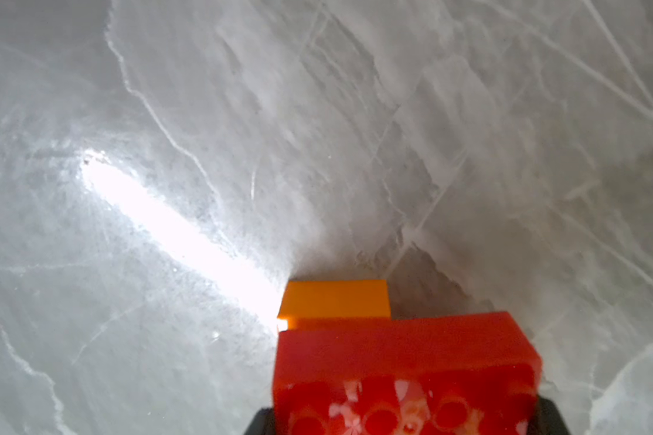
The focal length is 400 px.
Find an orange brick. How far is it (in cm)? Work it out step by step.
Position in the image: (336, 298)
Edge pixels: (281, 306), (389, 295)
Size in the image = √((389 - 281)² + (306 - 295)²) = 109 px
Real size ≈ 3.2 cm
Depth = focal length · real size / size in the image = 400 · 3.2 / 109 = 11.7 cm
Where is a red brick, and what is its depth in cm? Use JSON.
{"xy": [401, 351], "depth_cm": 9.6}
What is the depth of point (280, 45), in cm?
10.5
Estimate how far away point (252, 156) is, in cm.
11.4
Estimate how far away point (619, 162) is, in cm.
11.9
